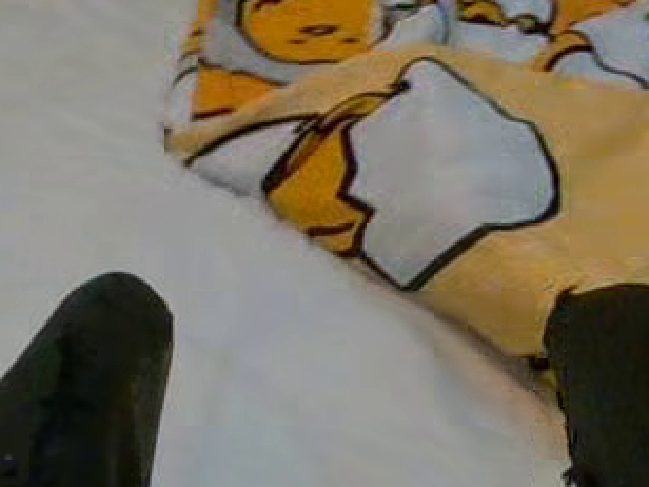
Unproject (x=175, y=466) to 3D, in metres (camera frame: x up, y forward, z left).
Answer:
(-0.088, 0.335, 0.059)

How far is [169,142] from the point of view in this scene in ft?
1.626

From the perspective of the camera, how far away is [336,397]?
362 millimetres

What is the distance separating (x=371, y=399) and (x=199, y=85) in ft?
0.881

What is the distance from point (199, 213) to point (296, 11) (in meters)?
0.237

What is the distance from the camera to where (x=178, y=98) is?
0.539m

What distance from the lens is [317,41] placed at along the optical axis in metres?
0.597

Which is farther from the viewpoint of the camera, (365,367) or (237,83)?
(237,83)

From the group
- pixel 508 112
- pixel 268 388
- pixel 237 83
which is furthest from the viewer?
pixel 237 83

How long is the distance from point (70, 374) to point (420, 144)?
0.360 m

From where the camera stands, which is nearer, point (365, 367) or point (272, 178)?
point (365, 367)

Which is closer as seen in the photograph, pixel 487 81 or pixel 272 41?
pixel 487 81

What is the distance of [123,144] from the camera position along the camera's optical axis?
496mm

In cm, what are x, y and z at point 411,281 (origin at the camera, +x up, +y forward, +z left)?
(-1.8, 39.7, -4.0)

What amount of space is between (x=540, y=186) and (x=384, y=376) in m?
0.125

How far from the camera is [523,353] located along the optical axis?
0.368 m

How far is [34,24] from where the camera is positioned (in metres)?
0.609

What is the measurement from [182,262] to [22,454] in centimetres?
35.6

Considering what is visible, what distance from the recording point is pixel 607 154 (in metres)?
0.458

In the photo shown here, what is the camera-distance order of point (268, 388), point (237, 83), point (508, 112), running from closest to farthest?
point (268, 388), point (508, 112), point (237, 83)

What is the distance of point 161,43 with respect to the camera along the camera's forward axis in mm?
599

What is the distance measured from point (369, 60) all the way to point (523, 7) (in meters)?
0.245

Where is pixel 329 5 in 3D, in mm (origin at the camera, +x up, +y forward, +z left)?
(174, 630, -3)
